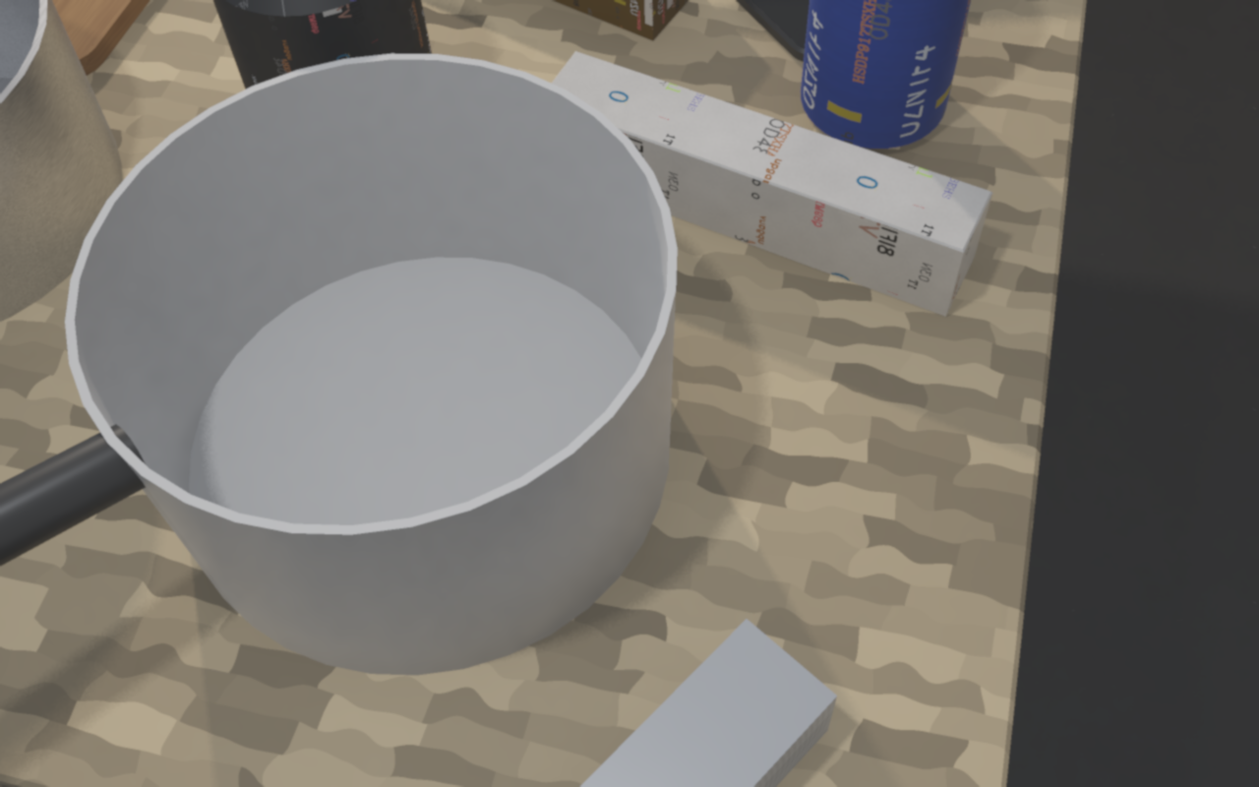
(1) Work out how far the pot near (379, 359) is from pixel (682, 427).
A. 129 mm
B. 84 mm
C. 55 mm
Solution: A.
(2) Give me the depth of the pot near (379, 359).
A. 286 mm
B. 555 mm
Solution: B.
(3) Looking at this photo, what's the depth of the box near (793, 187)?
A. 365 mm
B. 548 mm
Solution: B.
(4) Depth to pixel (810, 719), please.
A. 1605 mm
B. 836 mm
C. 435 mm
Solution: C.
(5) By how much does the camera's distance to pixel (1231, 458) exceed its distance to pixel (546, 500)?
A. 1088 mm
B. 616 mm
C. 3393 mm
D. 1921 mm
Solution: A.
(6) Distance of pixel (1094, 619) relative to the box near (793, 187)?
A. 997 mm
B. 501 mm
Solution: A.
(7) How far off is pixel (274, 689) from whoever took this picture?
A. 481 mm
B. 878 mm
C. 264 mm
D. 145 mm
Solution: A.
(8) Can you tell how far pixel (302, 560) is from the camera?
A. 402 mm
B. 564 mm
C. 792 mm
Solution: A.
